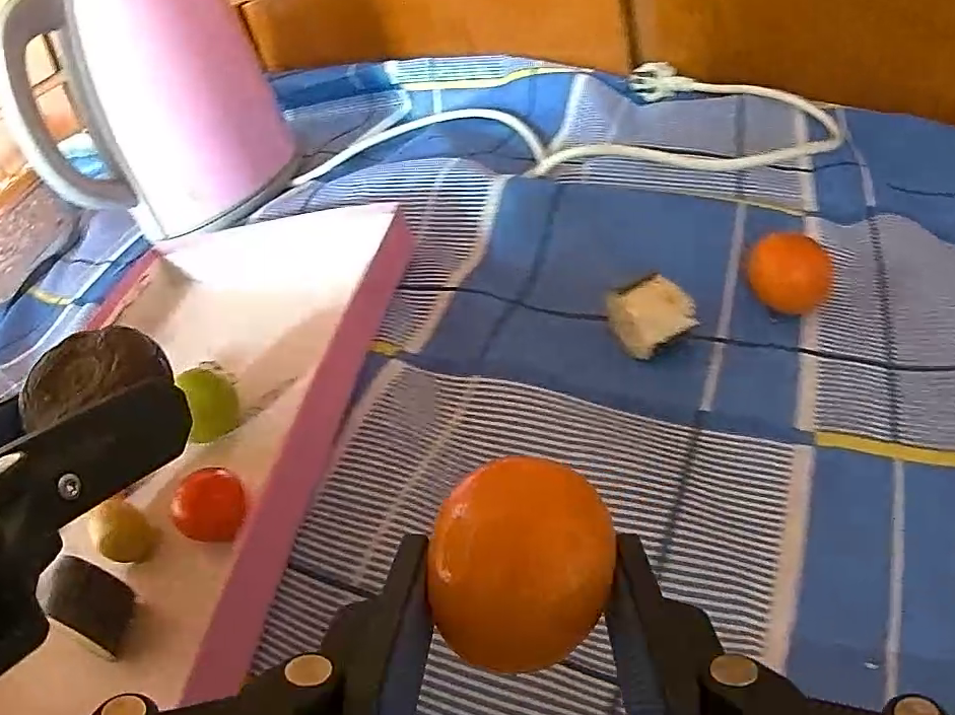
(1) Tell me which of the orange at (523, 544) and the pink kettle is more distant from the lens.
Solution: pink kettle
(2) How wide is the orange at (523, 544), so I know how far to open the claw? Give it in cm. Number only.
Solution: 3
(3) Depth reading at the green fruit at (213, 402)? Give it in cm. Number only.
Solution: 25
